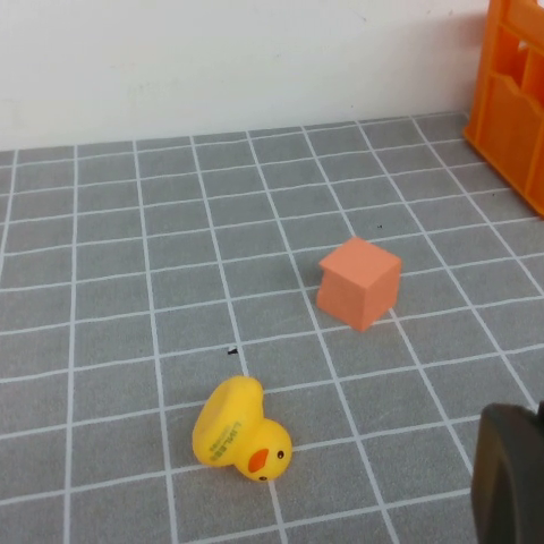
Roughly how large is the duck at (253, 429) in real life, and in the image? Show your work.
Physical size ≈ 4.7 cm
Edges: (201, 412), (290, 441)
Size in the image = √((290 − 201)² + (441 − 412)²) = 94 px
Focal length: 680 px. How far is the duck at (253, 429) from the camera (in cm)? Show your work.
Depth = focal length × physical size / size in the image = 680 × 4.7 / 94 = 34.0 cm
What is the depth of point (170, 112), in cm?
60.5
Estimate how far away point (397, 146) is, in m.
0.59
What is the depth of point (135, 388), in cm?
39.0
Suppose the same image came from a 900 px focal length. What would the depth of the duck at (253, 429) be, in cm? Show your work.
Depth = focal length × physical size / size in the image = 900 × 4.7 / 94 = 45.0 cm
